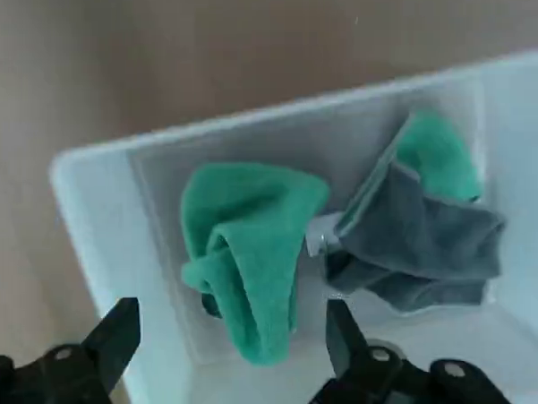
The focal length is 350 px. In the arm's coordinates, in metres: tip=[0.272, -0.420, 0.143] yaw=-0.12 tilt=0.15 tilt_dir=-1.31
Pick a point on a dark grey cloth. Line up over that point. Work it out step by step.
Dark grey cloth: at (422, 242)
Spot straight below the gripper: (236, 229)
Offset right in the image ≈ 0.141 m
Offset up in the image ≈ -0.015 m
Image right, in the arm's axes = (cos(yaw), sin(yaw)) = (cos(-0.12), sin(-0.12)) = (0.993, -0.120)
Image up, in the arm's axes = (-sin(yaw), cos(yaw)) = (0.120, 0.993)
Move = offset right × image right + offset up × image up = 0.141 × (0.993, -0.120) + (-0.015) × (0.120, 0.993) = (0.138, -0.032) m
New position = tip + move = (0.272, -0.420) + (0.138, -0.032) = (0.410, -0.452) m
Distance to move = √(0.138² + (-0.032)²) = 0.142 m
Lined up to begin with (within 0.02 m)? 0.142 ≥ 0.02, so no
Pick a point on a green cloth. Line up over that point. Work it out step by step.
Green cloth: at (251, 252)
Spot straight below the gripper: (236, 229)
Offset right in the image ≈ 0.011 m
Offset up in the image ≈ -0.016 m
Image right, in the arm's axes = (cos(yaw), sin(yaw)) = (cos(-0.12), sin(-0.12)) = (0.993, -0.120)
Image up, in the arm's axes = (-sin(yaw), cos(yaw)) = (0.120, 0.993)
Move = offset right × image right + offset up × image up = 0.011 × (0.993, -0.120) + (-0.016) × (0.120, 0.993) = (0.009, -0.017) m
New position = tip + move = (0.272, -0.420) + (0.009, -0.017) = (0.281, -0.437) m
Distance to move = √(0.009² + (-0.017)²) = 0.019 m
Lined up to begin with (within 0.02 m)? 0.019 < 0.02, so yes
